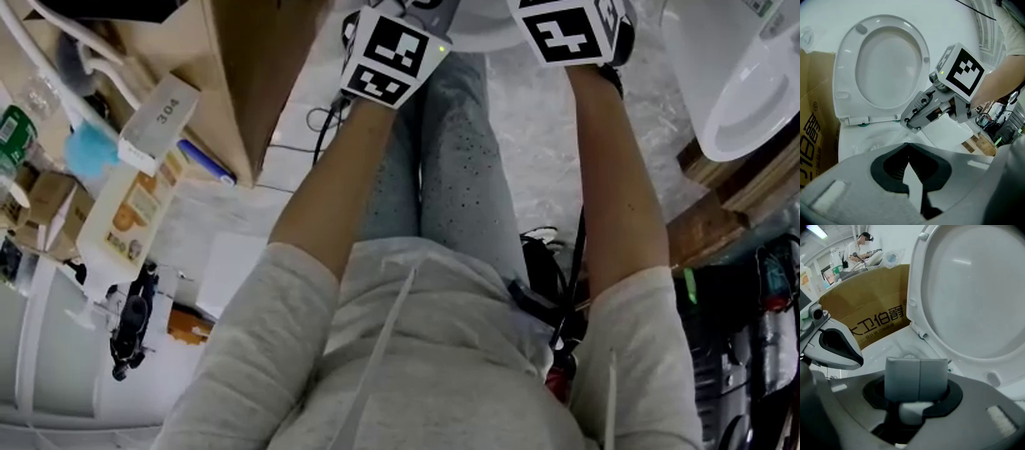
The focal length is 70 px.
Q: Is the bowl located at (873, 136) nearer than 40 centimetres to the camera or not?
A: Yes
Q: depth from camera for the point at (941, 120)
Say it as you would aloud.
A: Seventy-two centimetres
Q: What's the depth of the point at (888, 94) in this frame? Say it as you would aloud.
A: Twenty-four centimetres
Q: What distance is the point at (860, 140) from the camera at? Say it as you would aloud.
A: Nineteen centimetres
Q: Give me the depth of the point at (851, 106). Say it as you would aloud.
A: Sixteen centimetres
